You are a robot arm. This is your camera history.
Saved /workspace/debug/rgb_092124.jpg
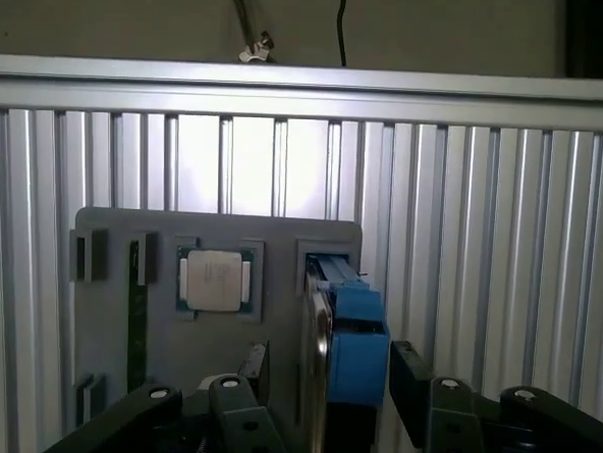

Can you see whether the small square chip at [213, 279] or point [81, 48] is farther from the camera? point [81, 48]
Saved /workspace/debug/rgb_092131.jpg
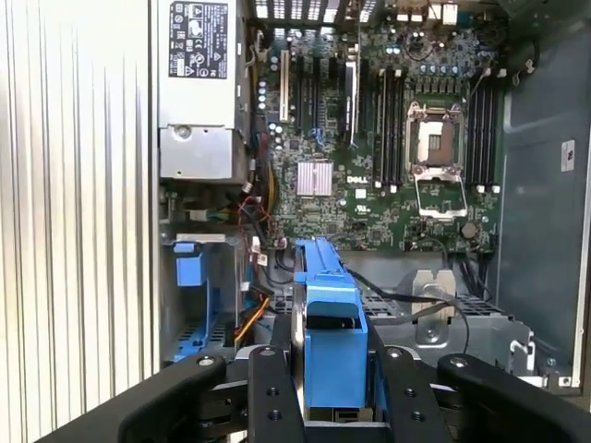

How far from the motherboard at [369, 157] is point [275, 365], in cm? 39.9cm
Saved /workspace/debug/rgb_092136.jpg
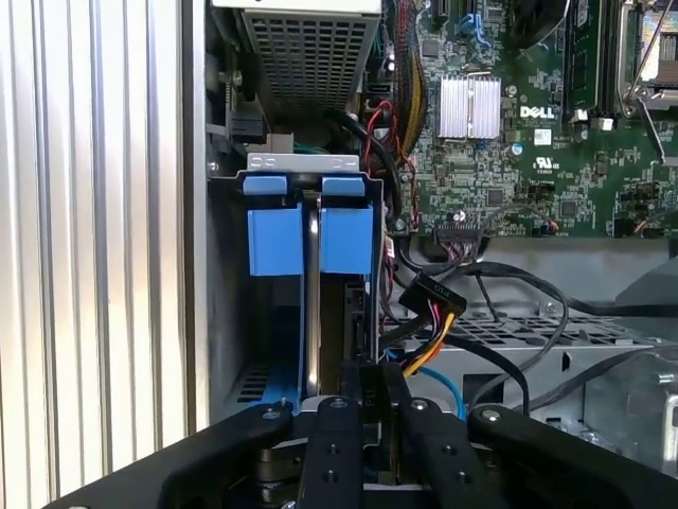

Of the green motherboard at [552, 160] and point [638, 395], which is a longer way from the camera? the green motherboard at [552, 160]
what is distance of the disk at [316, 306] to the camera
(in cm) 17.8cm
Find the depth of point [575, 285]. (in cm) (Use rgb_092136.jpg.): 33.5cm
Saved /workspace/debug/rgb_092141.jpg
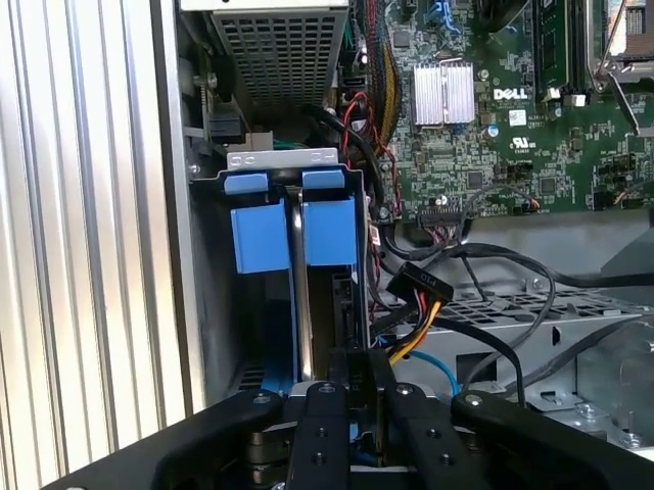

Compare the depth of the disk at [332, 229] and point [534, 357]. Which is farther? point [534, 357]
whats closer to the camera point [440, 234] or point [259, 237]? point [259, 237]
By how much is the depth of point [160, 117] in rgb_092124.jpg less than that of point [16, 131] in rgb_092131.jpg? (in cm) 18.4cm
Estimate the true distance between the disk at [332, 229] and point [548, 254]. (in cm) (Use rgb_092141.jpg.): 24.3cm
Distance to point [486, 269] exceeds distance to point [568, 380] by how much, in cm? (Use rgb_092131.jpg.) 15.0cm
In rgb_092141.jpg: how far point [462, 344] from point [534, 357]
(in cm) 4.5cm
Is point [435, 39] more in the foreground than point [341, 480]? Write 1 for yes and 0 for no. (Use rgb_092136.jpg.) 0
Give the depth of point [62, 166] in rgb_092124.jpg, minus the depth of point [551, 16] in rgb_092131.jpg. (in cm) -10.1cm
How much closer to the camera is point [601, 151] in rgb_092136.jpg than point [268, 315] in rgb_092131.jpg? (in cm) 8.9cm
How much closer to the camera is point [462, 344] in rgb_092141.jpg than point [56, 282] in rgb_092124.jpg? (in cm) 6.4cm
